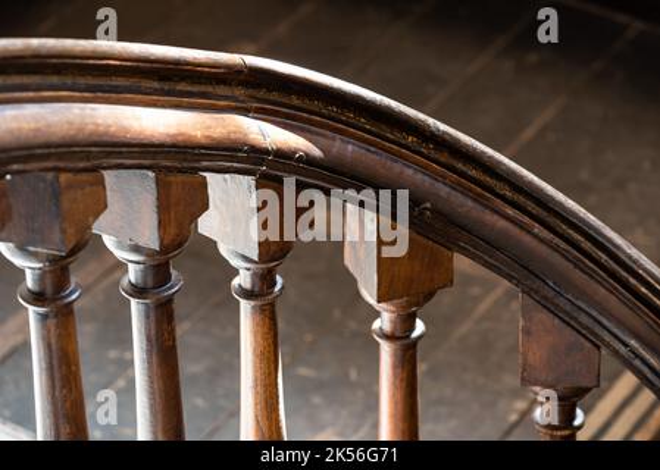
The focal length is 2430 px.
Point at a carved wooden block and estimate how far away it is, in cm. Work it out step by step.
Location: (394, 269)
Endpoints: (344, 244), (450, 284)
Apparent size = √((450 - 344)² + (284 - 244)²) = 113 px
Actual size ≈ 8.0 cm
Depth = focal length · actual size / apparent size = 2430 · 8.0 / 113 = 172.0 cm
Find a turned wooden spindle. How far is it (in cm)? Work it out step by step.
Location: (153, 282)
Endpoints: (147, 171), (159, 438)
Apparent size = √((159 - 147)² + (438 - 171)²) = 267 px
Actual size ≈ 17.9 cm
Depth = focal length · actual size / apparent size = 2430 · 17.9 / 267 = 162.9 cm
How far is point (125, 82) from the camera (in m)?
1.493
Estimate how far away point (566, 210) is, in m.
1.754
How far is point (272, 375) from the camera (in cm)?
175.4
